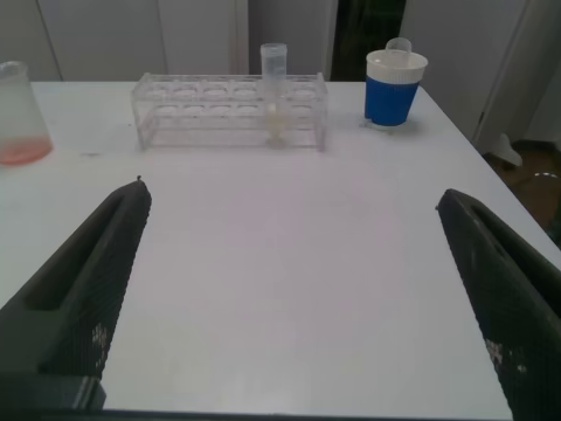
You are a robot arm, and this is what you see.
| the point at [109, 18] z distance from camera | 49.6 in |
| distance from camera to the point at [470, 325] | 11.5 in |
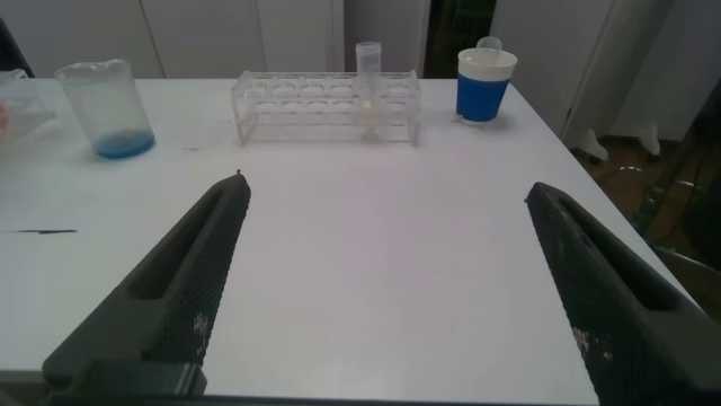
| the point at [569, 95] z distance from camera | 59.4 in |
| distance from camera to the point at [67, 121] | 21.8 in |
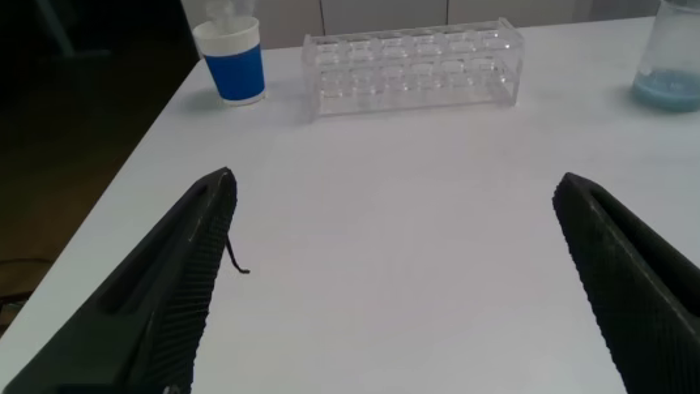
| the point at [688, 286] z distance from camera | 3.0 in |
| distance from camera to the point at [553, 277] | 11.5 in |
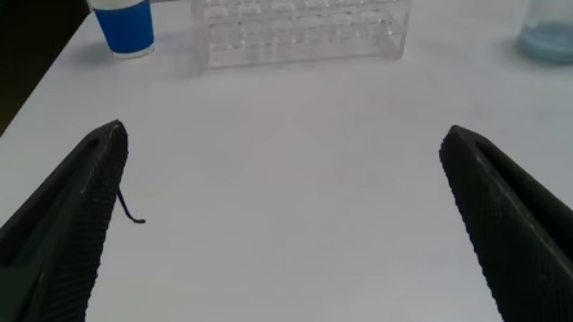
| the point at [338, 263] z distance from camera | 11.3 in |
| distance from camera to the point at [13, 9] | 107.5 in |
